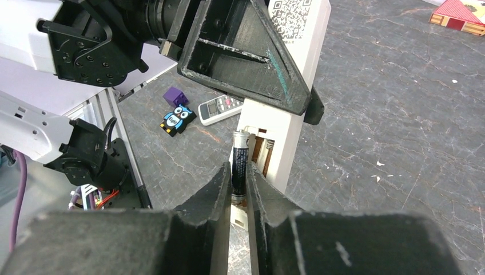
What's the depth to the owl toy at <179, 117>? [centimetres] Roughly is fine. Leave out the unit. 52
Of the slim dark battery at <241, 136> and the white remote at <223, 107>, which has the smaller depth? slim dark battery
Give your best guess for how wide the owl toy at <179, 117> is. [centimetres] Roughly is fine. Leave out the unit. 7
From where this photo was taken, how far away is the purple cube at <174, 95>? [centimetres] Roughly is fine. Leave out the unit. 54
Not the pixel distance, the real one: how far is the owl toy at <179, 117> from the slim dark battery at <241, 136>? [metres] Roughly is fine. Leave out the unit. 0.41
